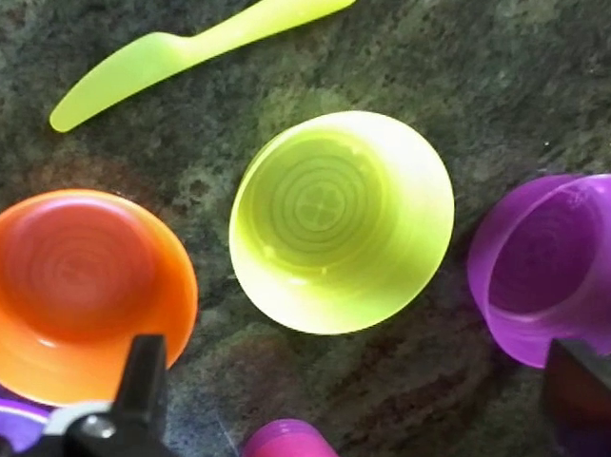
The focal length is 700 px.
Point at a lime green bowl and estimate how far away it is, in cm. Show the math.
Location: (341, 226)
Opposite edges: (230, 222), (452, 222)
Size in pixels = 452 − 230 = 222 px
Actual size ≈ 11.9 cm
Depth = focal length × actual size / size in pixels = 700 × 11.9 / 222 = 37.5 cm
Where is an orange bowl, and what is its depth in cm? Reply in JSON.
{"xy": [78, 283], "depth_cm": 39.4}
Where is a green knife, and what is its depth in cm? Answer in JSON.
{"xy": [159, 55], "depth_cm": 35.2}
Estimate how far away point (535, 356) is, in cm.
42.3
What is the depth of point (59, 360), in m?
0.395
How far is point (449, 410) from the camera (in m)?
0.480
